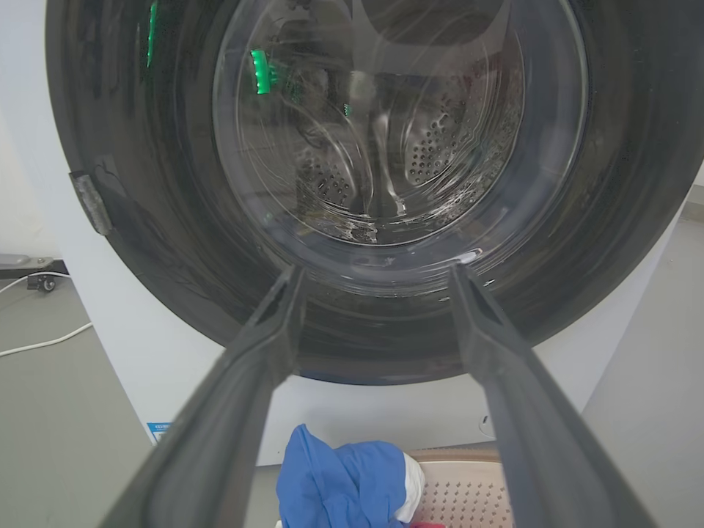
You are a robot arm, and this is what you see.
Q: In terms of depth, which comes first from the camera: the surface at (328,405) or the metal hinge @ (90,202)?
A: Looking at the surface at (328,405) and the metal hinge @ (90,202), the camera sits closer to the metal hinge @ (90,202).
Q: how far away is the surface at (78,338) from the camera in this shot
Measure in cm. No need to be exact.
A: The depth of the surface at (78,338) is 81 cm.
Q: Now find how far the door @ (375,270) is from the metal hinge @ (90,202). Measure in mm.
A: As the crow flies, the metal hinge @ (90,202) to the door @ (375,270) is 246 mm.
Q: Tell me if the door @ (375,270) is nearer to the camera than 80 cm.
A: yes
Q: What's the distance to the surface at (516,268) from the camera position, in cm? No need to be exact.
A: The distance between the lens and the surface at (516,268) is 35 cm.
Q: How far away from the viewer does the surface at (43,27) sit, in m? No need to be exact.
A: The surface at (43,27) appears at a camera distance of 0.24 m.
